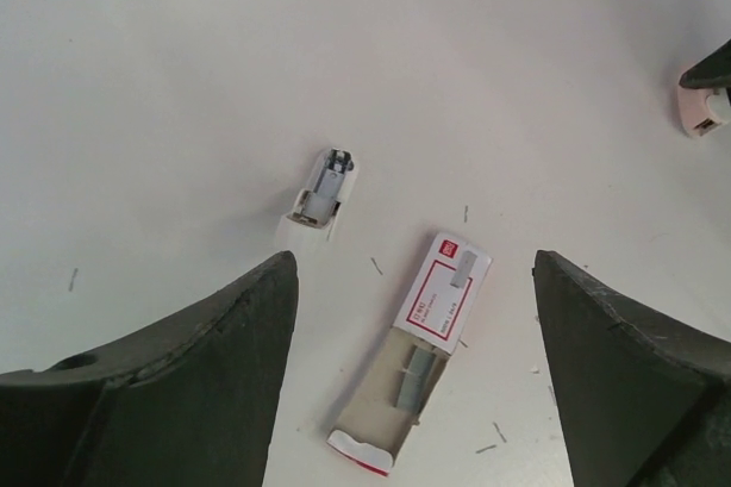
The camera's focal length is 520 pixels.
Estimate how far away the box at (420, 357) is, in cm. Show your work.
Physical span ≈ 3.8 cm
Edges: (385, 338), (443, 370)
Span in pixels = √((443 - 385)² + (370 - 338)²) = 66 px
Depth = focal length · physical span / span in pixels = 520 · 3.8 / 66 = 29.9 cm
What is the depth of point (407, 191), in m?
0.344
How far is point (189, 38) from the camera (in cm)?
35.5
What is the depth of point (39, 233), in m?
0.281
